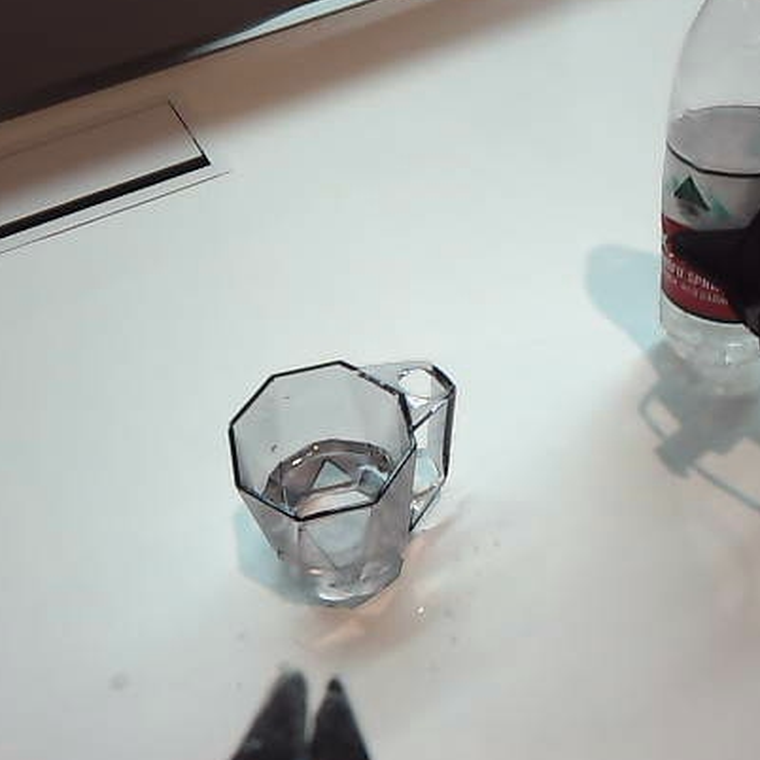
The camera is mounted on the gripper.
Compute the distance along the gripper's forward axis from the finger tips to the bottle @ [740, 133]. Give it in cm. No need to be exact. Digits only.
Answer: 32
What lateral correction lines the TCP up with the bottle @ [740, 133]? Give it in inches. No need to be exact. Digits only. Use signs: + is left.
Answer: -6
